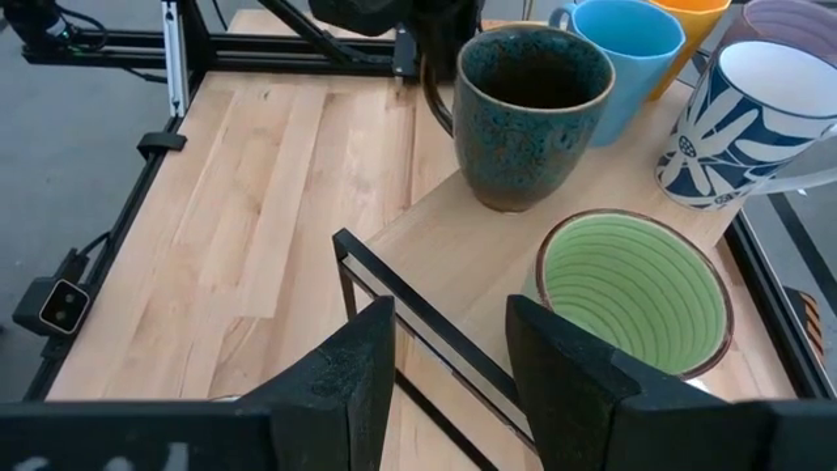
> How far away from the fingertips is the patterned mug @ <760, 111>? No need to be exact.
I'd put it at 0.28 meters.
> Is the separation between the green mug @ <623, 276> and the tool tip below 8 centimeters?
no
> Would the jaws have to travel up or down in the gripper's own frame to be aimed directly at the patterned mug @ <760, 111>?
Move up.
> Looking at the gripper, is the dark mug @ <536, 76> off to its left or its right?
That's right.
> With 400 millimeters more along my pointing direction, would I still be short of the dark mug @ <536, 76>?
no
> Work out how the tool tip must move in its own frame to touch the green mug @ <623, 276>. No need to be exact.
You'd move 0.10 meters to the right, 0.04 meters down and 0.11 meters forward.
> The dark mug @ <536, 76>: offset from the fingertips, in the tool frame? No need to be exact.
Measured from the fingertips in the gripper's frame, the dark mug @ <536, 76> lies 0.08 meters to the right, 0.06 meters up and 0.24 meters forward.
